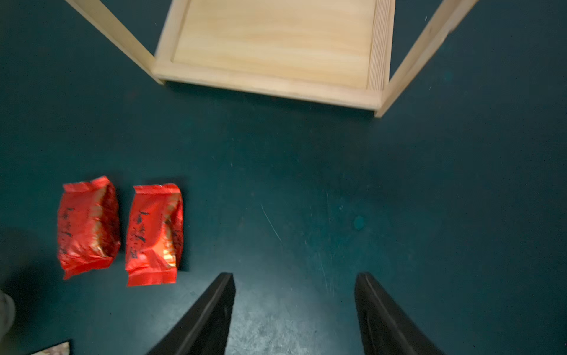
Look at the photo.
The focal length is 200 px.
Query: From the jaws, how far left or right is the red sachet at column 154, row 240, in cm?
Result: 15.3 cm left
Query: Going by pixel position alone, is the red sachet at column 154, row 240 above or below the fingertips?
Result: above
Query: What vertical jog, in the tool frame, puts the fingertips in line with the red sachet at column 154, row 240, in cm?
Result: 7.5 cm down
